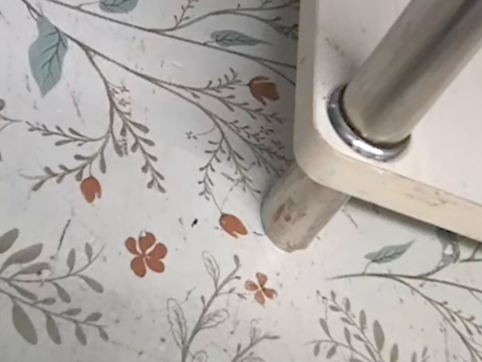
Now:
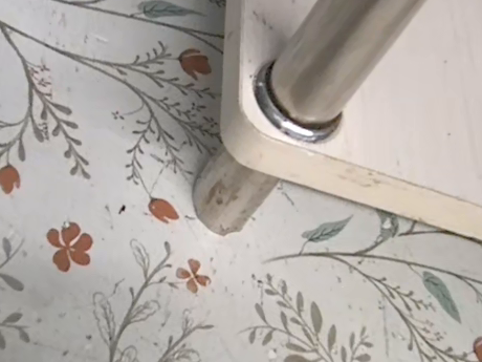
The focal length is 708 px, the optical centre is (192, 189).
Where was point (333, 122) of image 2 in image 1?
[403, 142]
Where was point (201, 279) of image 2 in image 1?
[268, 292]
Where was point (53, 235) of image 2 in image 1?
[131, 243]
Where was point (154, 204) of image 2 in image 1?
[224, 219]
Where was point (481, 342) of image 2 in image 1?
out of view
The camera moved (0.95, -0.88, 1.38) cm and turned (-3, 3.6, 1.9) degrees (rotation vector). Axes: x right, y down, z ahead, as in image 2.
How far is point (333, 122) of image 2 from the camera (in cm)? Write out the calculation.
In image 1: (403, 142)
Lens distortion: small
Corrected for the turn = (403, 142) rotated by (3, -3.6, -1.9) degrees = (354, 100)
Parallax in y = 100 − 122 = -22 px
Pixels from centre = 100 − 189 = -89 px
Depth = (focal length × move down − pixels from centre × move ahead) / parallax = (708 × (-0.88) − (-89) × 1.38) / (-22) = (-623.04 − (-122.82)) / (-22) = -500.22 / (-22) = 22.7 cm
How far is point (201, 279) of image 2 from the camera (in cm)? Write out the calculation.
In image 1: (268, 292)
Lens distortion: small, but non-square pixels can throw off triangulation
Estimated depth ≈ 25.6 cm
